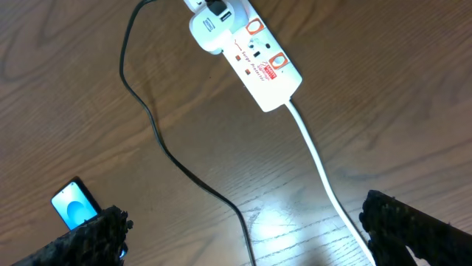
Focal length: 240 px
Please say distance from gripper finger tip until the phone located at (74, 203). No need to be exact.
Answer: From the end effector fingertips to the phone located at (74, 203) it is 0.43 meters.
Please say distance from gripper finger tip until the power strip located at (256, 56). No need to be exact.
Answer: From the end effector fingertips to the power strip located at (256, 56) it is 0.25 meters.
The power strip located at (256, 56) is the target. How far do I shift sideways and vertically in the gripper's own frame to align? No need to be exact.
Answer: To center the power strip located at (256, 56) on the tool axis, the gripper moves 0.03 meters right and 0.03 meters up.
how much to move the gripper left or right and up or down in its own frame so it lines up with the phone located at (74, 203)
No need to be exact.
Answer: To line the gripper up with the phone located at (74, 203) in its own frame, it should move 0.28 meters left and 0.21 meters down.
